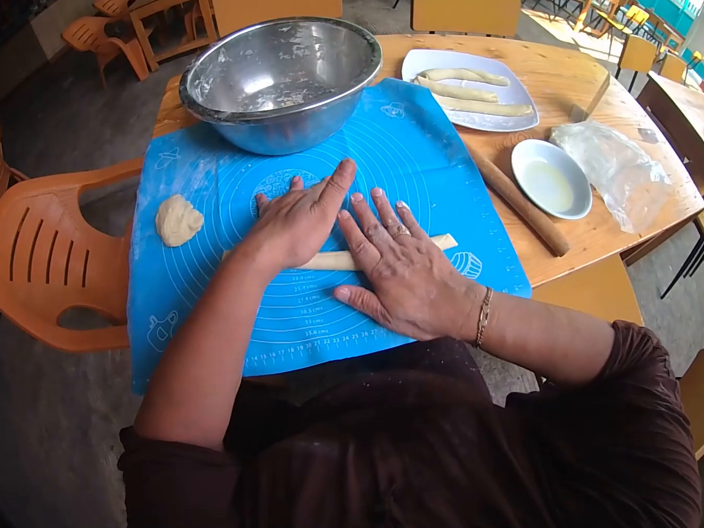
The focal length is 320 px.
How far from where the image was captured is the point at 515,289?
33.9cm

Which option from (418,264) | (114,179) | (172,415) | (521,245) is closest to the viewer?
(172,415)

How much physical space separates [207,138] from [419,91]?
326 mm

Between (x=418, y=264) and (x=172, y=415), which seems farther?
(x=418, y=264)

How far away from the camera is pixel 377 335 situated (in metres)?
0.322

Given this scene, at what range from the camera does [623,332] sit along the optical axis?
0.221 m

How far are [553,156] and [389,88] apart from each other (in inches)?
10.79

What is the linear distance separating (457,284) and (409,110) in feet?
0.945

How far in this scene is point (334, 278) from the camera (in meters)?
0.344

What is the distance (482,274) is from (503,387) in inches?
31.41

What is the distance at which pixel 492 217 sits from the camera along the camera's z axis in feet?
1.228

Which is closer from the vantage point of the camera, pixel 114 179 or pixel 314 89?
pixel 314 89

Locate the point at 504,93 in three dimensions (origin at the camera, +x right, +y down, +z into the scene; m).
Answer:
(0.272, -0.303, 0.467)

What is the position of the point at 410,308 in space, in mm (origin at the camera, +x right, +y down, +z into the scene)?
(53, 41, 287)

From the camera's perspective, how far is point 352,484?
0.221 meters

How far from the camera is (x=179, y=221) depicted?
1.134 ft

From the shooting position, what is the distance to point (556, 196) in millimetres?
355

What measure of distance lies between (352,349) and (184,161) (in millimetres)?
352

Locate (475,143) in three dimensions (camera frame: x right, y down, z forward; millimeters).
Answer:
(183, -178, 426)

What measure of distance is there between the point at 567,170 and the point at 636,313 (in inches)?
22.68

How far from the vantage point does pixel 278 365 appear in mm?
310

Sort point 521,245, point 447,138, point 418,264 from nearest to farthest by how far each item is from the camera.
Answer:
1. point 418,264
2. point 521,245
3. point 447,138
